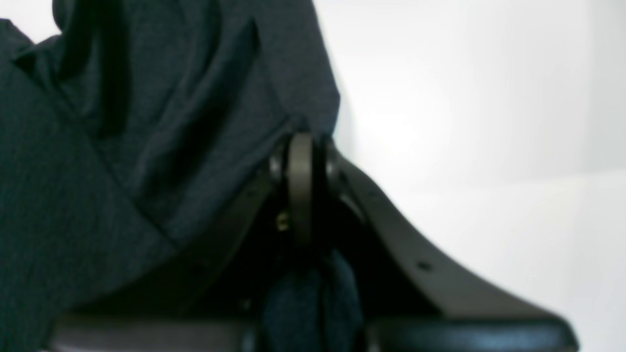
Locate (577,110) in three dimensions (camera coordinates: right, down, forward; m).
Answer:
(0.124, -0.031, 0.124)

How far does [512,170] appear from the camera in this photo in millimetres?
118

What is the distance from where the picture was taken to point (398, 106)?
4.64 inches

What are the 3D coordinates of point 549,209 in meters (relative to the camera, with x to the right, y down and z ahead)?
(0.105, 0.015, 0.118)

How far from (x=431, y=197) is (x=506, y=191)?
35 mm

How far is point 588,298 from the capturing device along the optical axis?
0.115 m

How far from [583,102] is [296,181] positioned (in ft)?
0.464

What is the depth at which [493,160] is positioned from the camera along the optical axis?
0.118 m

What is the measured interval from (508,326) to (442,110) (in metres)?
0.100

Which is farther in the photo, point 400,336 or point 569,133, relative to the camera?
point 569,133

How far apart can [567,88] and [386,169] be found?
97 millimetres

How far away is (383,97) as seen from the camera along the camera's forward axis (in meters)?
0.118

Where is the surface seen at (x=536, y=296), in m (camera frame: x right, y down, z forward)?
(0.095, 0.051, 0.113)

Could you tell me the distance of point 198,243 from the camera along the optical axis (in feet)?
0.209

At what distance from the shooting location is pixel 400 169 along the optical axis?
11.5 centimetres

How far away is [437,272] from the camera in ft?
0.180

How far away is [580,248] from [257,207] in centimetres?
14.1

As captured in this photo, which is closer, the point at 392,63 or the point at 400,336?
the point at 400,336

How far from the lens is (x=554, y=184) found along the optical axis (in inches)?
4.70

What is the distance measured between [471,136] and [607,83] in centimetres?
7.8

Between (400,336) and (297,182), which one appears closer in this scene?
(400,336)
